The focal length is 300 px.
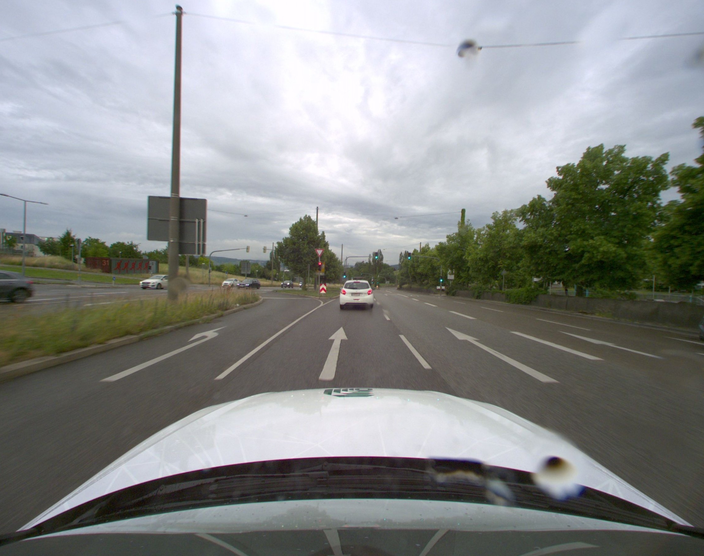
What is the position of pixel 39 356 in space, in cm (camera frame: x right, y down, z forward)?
(-558, 138, 520)

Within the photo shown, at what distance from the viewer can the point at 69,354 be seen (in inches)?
218

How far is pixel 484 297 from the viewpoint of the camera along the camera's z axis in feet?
94.4

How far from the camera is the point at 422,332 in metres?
8.39

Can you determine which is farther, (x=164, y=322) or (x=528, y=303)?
(x=528, y=303)

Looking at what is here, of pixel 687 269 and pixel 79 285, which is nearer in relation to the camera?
pixel 687 269

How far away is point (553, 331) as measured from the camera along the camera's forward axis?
9.22 metres

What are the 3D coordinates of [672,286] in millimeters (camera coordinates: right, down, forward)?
(12431, 304, 12013)

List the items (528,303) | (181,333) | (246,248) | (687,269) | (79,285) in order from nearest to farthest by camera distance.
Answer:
(181,333) < (687,269) < (528,303) < (79,285) < (246,248)

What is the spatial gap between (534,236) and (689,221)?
7.70 metres

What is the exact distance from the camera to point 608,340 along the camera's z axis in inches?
318

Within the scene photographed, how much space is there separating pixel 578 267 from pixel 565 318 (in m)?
5.32

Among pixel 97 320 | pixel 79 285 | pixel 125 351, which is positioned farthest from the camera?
pixel 79 285

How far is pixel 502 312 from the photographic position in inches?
603

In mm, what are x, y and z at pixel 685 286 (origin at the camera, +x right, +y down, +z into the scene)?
(12600, 298, 11711)

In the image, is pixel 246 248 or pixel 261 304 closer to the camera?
pixel 261 304

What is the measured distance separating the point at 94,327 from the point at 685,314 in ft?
59.5

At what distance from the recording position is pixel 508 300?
78.4ft

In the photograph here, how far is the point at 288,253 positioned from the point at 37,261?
43184 millimetres

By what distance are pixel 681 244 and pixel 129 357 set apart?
16437 millimetres

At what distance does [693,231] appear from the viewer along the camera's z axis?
40.1 feet

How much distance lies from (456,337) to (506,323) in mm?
3862

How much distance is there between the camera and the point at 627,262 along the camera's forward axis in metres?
15.9
